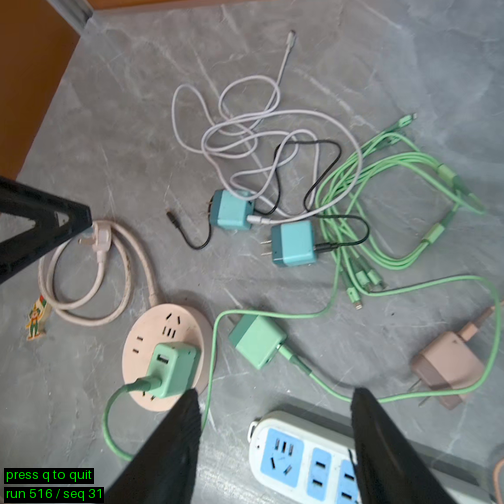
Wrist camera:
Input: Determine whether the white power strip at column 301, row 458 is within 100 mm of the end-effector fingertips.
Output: No.
